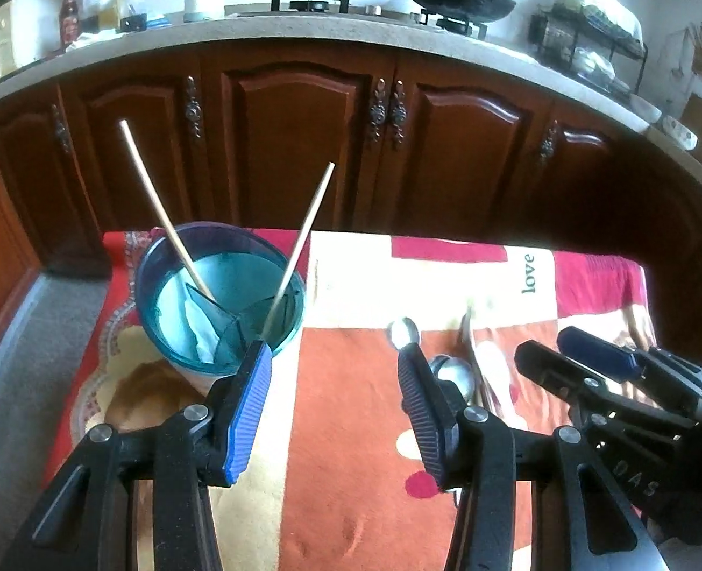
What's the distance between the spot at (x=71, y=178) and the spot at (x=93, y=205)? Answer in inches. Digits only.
4.3

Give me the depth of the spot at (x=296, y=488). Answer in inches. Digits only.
9.5

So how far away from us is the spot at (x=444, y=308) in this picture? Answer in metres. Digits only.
0.386

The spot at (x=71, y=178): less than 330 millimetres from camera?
No

